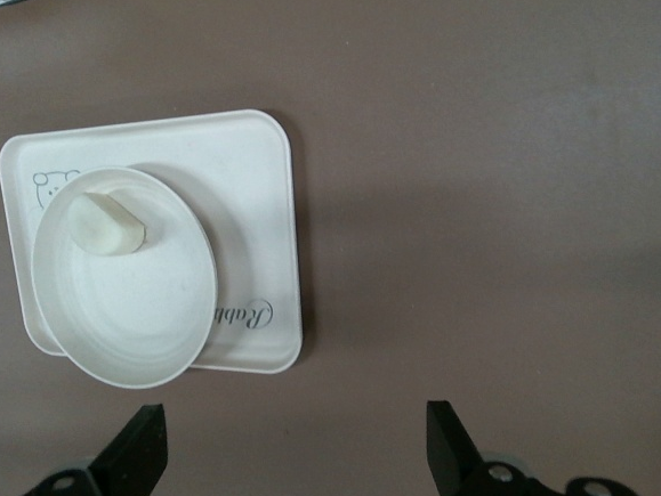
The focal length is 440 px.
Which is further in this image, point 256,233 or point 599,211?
point 256,233

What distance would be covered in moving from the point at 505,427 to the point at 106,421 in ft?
1.29

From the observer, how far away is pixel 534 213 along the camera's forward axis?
12.29 inches

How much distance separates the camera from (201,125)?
0.37 metres

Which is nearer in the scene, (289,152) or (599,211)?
(599,211)

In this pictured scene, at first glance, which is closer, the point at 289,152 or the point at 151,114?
the point at 289,152

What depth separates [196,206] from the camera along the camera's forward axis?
0.38 metres

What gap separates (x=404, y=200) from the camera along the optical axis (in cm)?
33.6

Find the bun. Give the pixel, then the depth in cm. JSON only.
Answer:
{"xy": [106, 225], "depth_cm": 36.5}

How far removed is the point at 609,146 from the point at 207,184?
303mm

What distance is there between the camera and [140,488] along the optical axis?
0.13 metres

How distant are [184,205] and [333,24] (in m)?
0.19

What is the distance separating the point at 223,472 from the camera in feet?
1.40

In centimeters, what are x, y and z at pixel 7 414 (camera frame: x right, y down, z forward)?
(-37.3, 19.3, 50.1)

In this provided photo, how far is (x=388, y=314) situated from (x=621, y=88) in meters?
0.22

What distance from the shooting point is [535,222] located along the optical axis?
1.027 feet

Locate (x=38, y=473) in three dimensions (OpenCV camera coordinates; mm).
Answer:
(-338, 262, 502)

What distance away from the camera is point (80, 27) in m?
0.39
